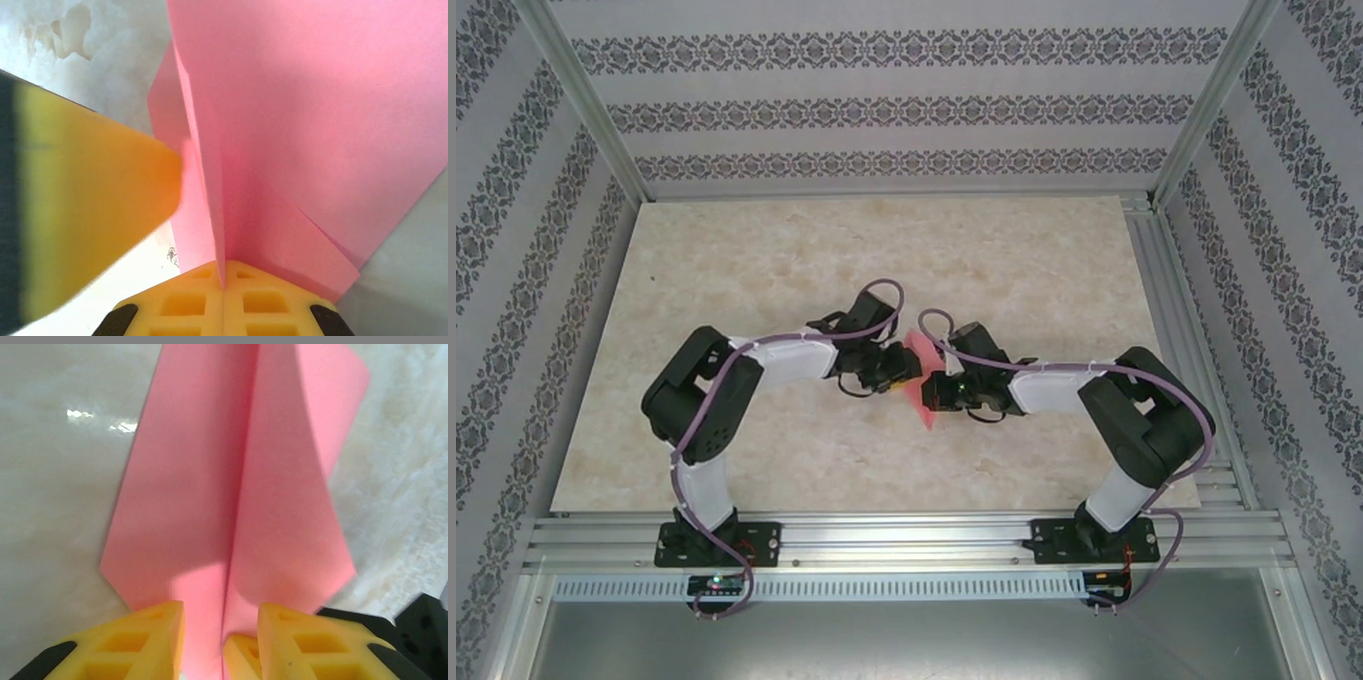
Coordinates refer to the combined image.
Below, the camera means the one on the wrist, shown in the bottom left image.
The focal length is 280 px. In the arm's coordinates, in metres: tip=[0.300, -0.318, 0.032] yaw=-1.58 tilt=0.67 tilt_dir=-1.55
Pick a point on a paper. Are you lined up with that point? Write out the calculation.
Paper: pixel (210, 484)
Going straight down, the gripper lands at: (194, 589)
Gap right in the image: about 0.009 m
Gap up in the image: about 0.040 m
Image right, in the arm's axes = (cos(yaw), sin(yaw)) = (cos(-1.58), sin(-1.58)) = (-0.009, -1.000)
Image up, in the arm's axes = (-sin(yaw), cos(yaw)) = (1.000, -0.009)
Move = gap right * image right + gap up * image up = 0.009 * (-0.009, -1.000) + 0.040 * (1.000, -0.009) = (0.040, -0.009) m
New position = tip + move = (0.300, -0.318) + (0.040, -0.009) = (0.340, -0.327) m
Distance to move = sqrt(0.040^2 + (-0.009)^2) = 0.041 m
Lined up (within 0.02 m)? 0.041 >= 0.02, so no
